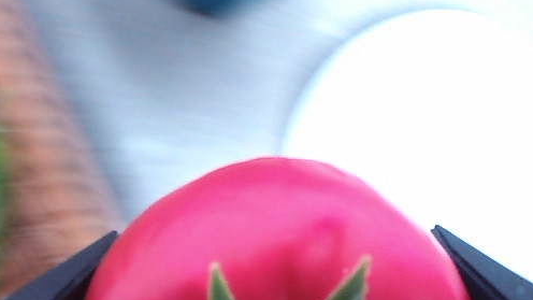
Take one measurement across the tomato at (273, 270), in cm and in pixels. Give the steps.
Physical size ≈ 6.7 cm
Edges: (97, 270), (456, 270)
Apparent size = 456 - 97 = 359 px
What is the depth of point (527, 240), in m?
0.296
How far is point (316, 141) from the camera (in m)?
0.275
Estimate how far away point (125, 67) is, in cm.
27.0
